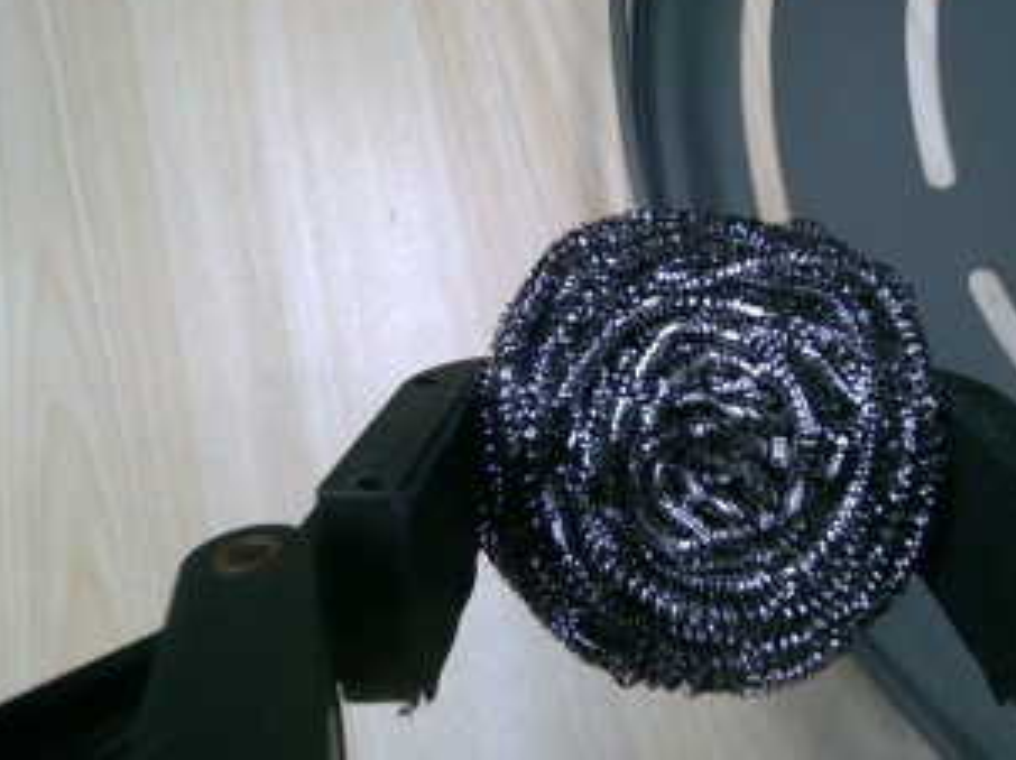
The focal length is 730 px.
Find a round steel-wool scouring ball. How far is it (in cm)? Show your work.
Pixel: (714, 435)
Edges: (713, 216), (713, 691)
Apparent span = 691 - 216 = 475 px
Physical span ≈ 4.6 cm
Depth = focal length × physical span / apparent span = 730 × 4.6 / 475 = 7.1 cm
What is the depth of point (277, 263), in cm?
19.3
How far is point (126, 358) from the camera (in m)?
0.195
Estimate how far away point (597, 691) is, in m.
0.169
